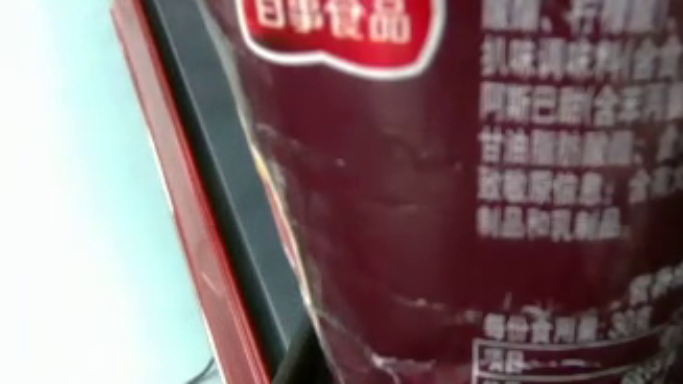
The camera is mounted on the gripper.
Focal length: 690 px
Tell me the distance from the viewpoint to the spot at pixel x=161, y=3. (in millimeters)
449 mm

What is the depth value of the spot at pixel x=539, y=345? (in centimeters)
5.1 cm

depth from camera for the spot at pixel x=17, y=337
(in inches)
58.1 in

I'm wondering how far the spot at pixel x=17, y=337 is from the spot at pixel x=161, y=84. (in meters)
1.268 m

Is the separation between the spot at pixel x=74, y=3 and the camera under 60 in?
no

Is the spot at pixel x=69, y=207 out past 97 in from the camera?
no

